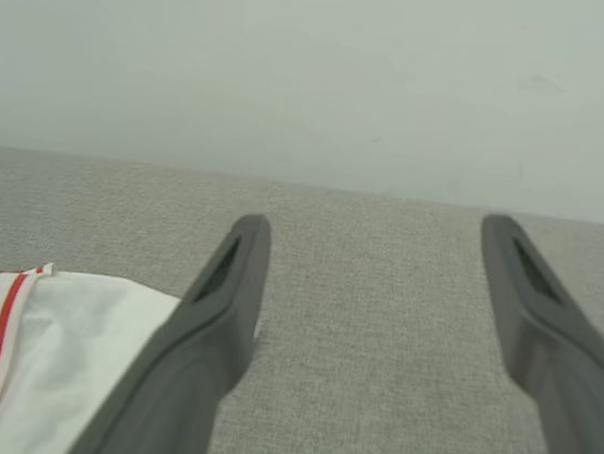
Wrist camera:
The point at (161, 206) has a depth from the camera of 40 cm.
From the viewpoint of this photo, the point at (375, 32) is 53 cm away.
Looking through the camera, the point at (427, 426) is about 24 cm away.
The camera is separated from the point at (283, 348) by 28 cm.
From where the picture was taken, the point at (236, 284) is about 9 cm away.
The distance from the camera to the point at (312, 39) is 55 cm.
In this image, the depth of the point at (480, 368) is roughly 27 cm.
